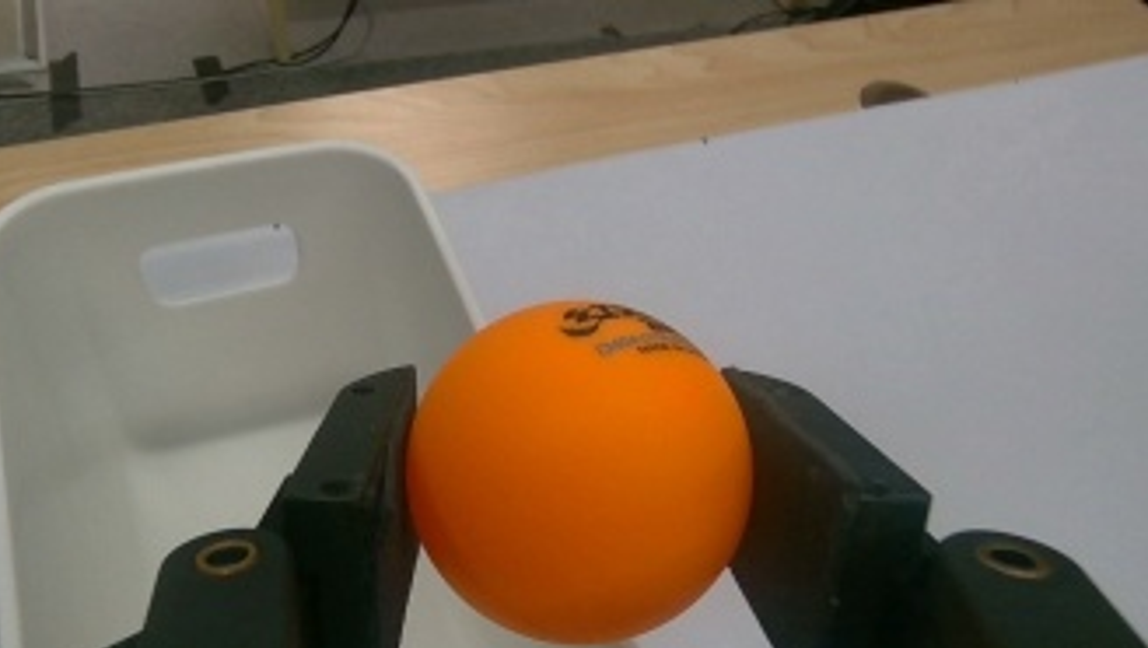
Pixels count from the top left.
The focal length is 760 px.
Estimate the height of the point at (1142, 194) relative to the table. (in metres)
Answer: around 0.000 metres
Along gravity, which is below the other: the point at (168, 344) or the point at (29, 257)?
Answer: the point at (168, 344)
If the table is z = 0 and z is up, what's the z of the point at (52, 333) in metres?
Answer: around 0.069 metres
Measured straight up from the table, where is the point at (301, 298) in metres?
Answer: around 0.052 metres
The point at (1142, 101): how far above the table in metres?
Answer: around 0.000 metres
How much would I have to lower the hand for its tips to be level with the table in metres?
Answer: around 0.132 metres
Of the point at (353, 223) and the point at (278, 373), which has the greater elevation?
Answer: the point at (353, 223)
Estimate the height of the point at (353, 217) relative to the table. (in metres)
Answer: around 0.079 metres
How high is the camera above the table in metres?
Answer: around 0.226 metres
